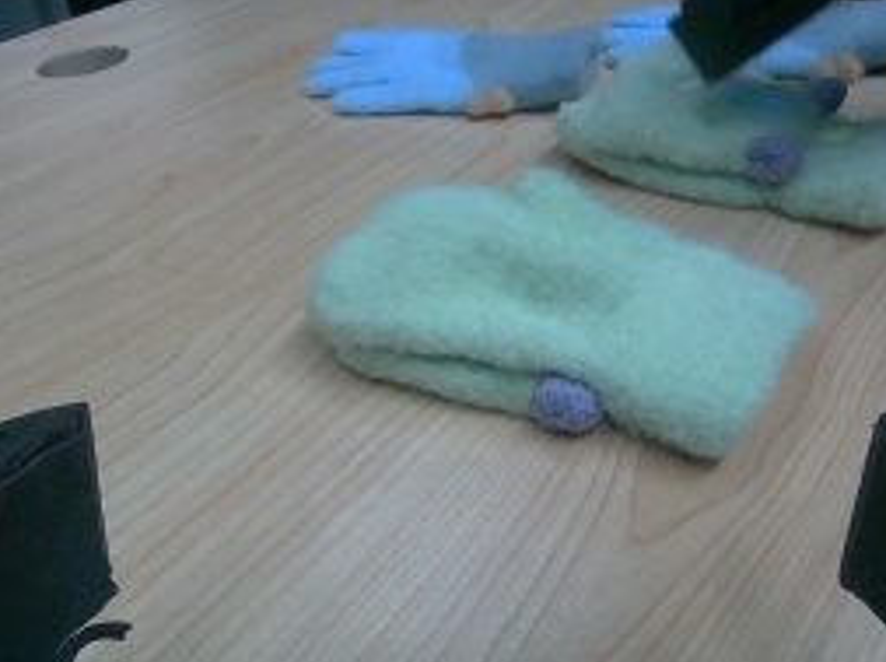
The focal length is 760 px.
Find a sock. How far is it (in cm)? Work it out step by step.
Position in the image: (523, 302)
Endpoints: (343, 239), (780, 367)
Apparent size = √((780 - 343)² + (367 - 239)²) = 455 px
Real size ≈ 10.8 cm
Depth = focal length · real size / apparent size = 760 · 10.8 / 455 = 18.0 cm
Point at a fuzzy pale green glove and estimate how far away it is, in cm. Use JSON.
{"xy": [733, 141], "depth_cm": 23.8}
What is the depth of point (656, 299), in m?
0.181
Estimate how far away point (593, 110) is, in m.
0.264
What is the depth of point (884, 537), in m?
0.083
